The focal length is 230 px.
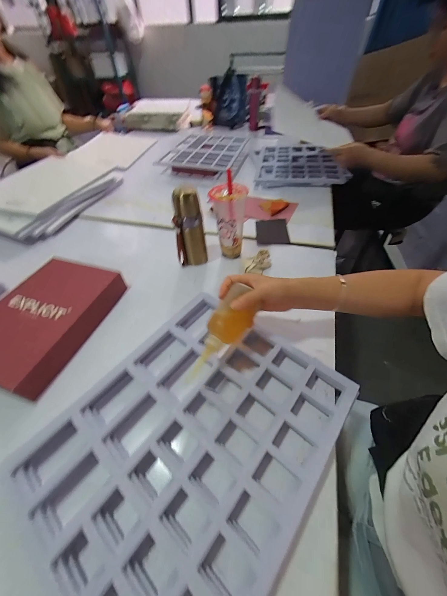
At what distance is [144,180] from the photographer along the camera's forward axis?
41.32 inches

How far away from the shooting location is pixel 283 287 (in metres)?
0.370

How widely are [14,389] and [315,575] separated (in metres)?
0.564

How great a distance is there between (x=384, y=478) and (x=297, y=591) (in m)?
0.213

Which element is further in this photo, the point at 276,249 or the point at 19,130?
the point at 19,130

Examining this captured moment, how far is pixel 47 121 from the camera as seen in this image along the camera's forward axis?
1339mm

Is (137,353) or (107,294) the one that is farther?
(107,294)

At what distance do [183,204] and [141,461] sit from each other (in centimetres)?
47.8

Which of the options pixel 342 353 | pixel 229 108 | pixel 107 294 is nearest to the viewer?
pixel 107 294

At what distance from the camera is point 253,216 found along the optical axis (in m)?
0.797

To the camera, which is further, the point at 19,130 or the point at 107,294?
the point at 19,130

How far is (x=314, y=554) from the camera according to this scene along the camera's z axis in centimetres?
38.0

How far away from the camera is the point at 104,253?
77.2cm

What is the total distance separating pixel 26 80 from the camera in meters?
1.241

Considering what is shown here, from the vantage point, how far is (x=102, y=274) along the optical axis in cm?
55.7

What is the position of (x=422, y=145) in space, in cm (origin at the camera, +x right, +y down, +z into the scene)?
(68.4, -52.4, 79.9)

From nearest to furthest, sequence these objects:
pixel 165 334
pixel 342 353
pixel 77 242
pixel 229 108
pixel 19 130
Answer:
pixel 165 334 → pixel 342 353 → pixel 77 242 → pixel 19 130 → pixel 229 108

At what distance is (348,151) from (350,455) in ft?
2.908

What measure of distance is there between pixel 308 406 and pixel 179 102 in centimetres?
268.3

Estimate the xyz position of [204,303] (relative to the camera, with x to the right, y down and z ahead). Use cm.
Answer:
(-4.0, 1.2, 50.2)

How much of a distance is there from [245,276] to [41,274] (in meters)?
0.534

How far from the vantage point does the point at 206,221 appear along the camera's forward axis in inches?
30.40

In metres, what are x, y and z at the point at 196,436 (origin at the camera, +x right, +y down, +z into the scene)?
(-0.039, 0.199, 0.332)
